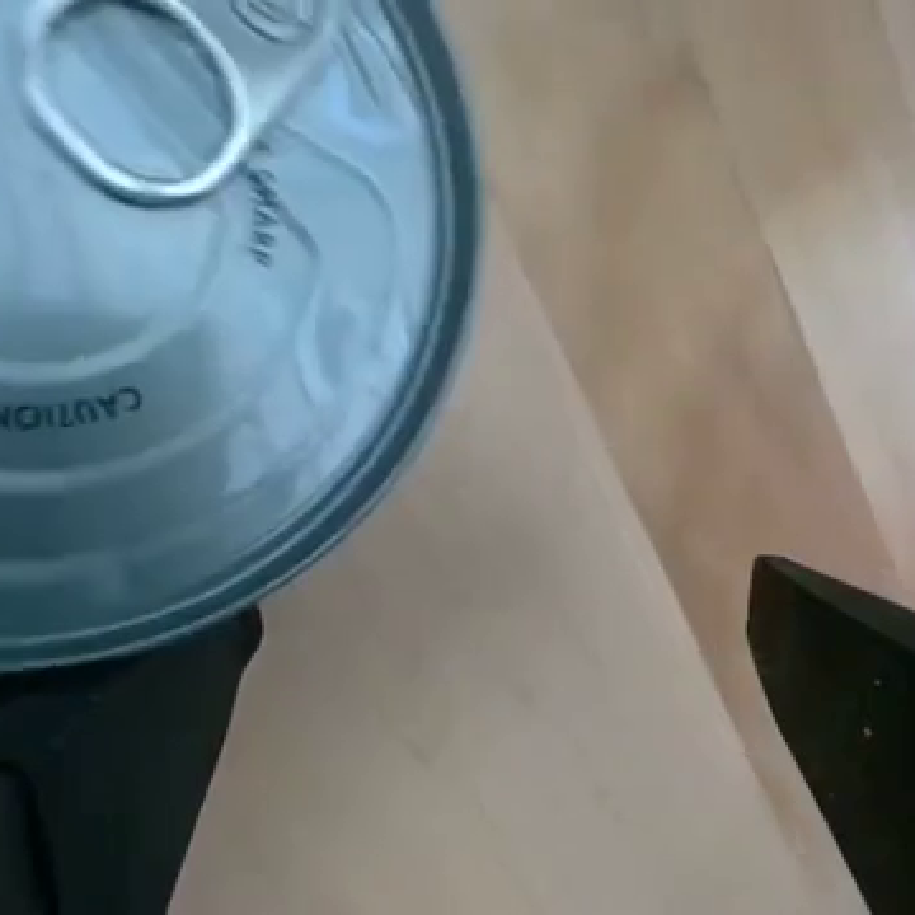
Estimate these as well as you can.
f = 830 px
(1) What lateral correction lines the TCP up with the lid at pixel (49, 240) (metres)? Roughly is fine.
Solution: It's 0.04 m to the left.
